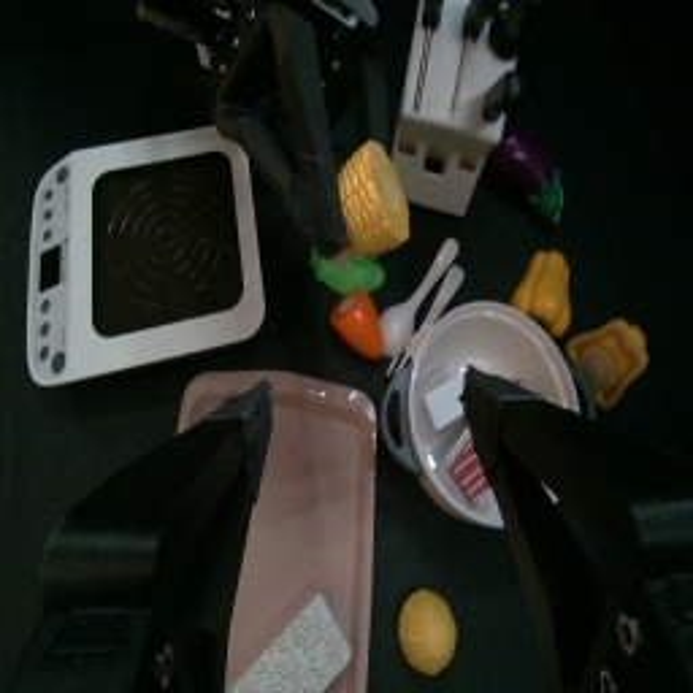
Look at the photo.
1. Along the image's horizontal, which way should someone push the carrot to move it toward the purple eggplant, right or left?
right
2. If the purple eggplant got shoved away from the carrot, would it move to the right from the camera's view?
yes
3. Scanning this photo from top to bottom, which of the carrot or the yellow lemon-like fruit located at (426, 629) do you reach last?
the yellow lemon-like fruit
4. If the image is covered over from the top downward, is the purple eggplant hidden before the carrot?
yes
